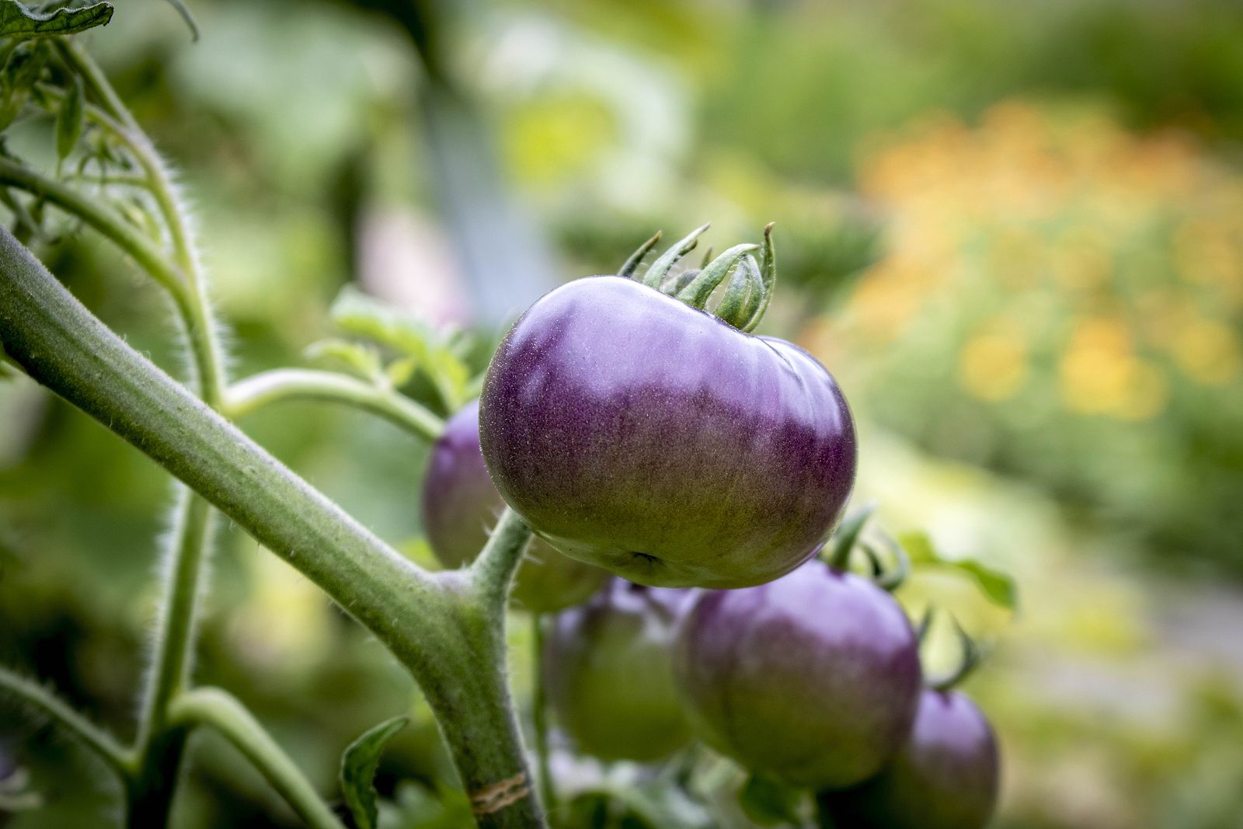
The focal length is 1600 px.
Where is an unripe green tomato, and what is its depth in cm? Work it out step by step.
Position in the image: (480, 510)
Edge pixels: (433, 447), (567, 607)
Apparent size = √((567 - 433)² + (607 - 447)²) = 209 px
Real size ≈ 3.9 cm
Depth = focal length × real size / apparent size = 1600 × 3.9 / 209 = 29.9 cm
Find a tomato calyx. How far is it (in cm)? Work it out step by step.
Position in the image: (712, 276)
Edge pixels: (625, 262), (774, 286)
Apparent size = √((774 - 625)² + (286 - 262)²) = 151 px
Real size ≈ 2.3 cm
Depth = focal length × real size / apparent size = 1600 × 2.3 / 151 = 24.4 cm
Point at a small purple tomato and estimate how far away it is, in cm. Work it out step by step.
Position in the image: (663, 437)
Edge pixels: (488, 373), (842, 503)
Apparent size = √((842 - 488)² + (503 - 373)²) = 377 px
Real size ≈ 5.6 cm
Depth = focal length × real size / apparent size = 1600 × 5.6 / 377 = 23.8 cm
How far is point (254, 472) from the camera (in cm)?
24.6
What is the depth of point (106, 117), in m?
0.29
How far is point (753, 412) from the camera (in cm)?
23.5
